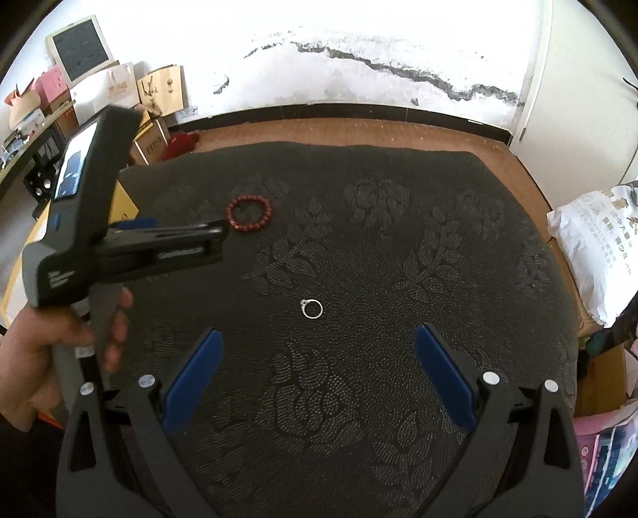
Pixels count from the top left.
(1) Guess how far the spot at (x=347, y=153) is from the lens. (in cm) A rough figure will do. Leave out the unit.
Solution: 37
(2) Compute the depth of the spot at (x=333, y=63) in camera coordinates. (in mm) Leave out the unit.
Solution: 1060
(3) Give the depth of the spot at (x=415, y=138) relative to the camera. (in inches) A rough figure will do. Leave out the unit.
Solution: 48
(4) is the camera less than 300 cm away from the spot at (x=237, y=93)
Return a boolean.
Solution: true
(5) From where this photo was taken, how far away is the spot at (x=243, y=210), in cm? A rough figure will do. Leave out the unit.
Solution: 31
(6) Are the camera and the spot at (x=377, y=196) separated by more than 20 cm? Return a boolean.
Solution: true
